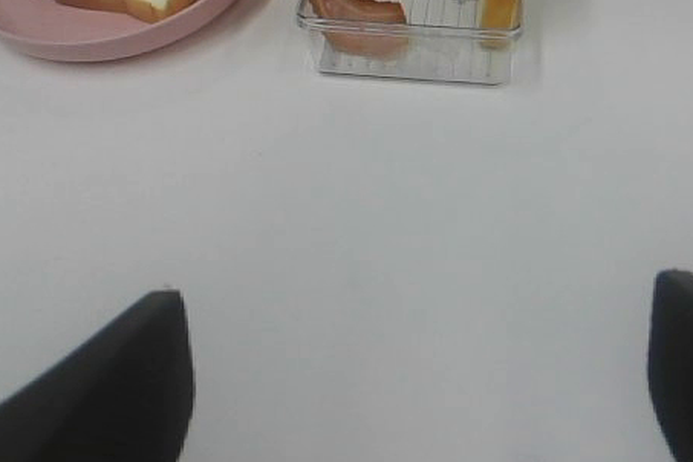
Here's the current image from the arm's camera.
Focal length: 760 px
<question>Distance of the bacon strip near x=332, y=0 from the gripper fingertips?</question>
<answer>That's about 360 millimeters.</answer>
